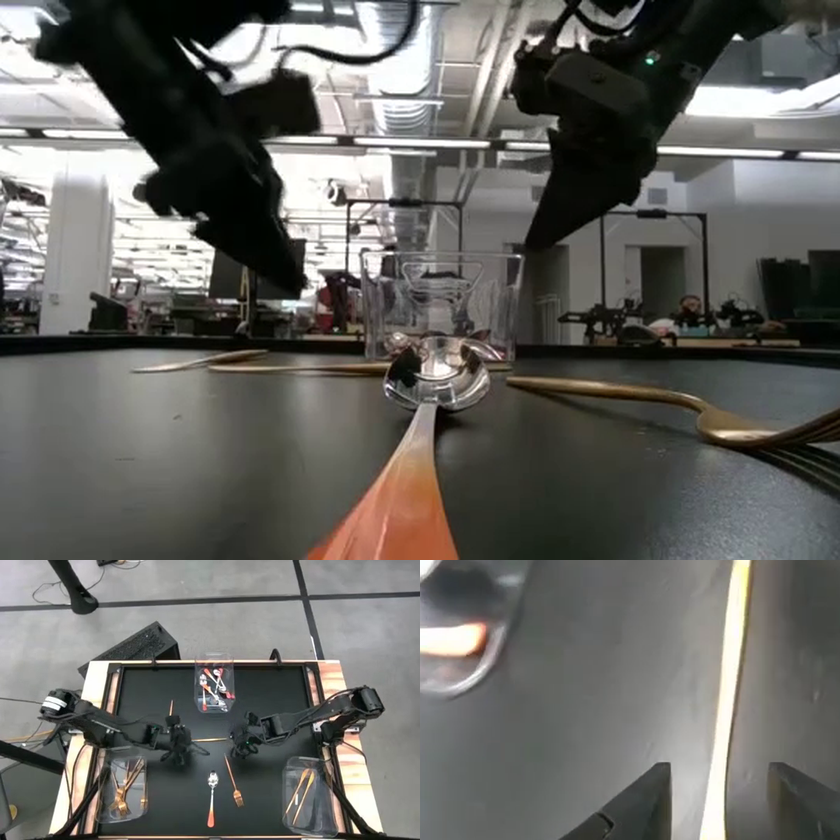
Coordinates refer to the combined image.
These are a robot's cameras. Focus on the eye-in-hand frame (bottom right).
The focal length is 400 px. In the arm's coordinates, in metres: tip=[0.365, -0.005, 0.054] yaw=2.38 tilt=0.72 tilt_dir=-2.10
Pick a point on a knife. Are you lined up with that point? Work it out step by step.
Knife: at (726, 721)
Spot straight below the gripper: (737, 803)
Error right in the picture ≈ -0.003 m
Error up in the picture ≈ 0.035 m
Picture right, in the arm's axes = (cos(yaw), sin(yaw)) = (cos(2.38), sin(2.38)) = (-0.724, 0.690)
Picture up, in the arm's axes = (-sin(yaw), cos(yaw)) = (-0.690, -0.724)
Move = error right × picture right + error up × picture up = -0.003 × (-0.724, 0.690) + 0.035 × (-0.690, -0.724) = (-0.022, -0.027) m
Goal = tip + move = (0.365, -0.005) + (-0.022, -0.027) = (0.343, -0.032) m
Distance to move = √((-0.022)² + (-0.027)²) = 0.035 m
Lined up (within 0.02 m)? 0.035 ≥ 0.02, so no
